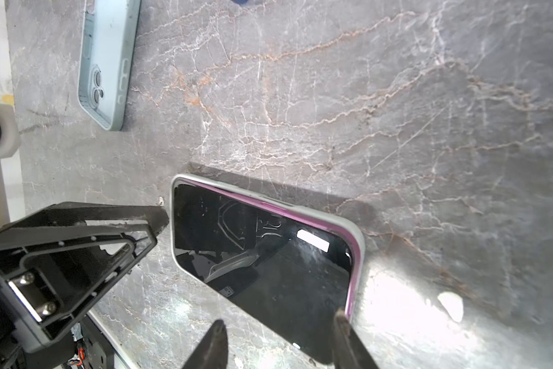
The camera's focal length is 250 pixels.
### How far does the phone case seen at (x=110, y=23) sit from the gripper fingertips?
29.0 centimeters

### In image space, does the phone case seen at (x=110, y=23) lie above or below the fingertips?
above

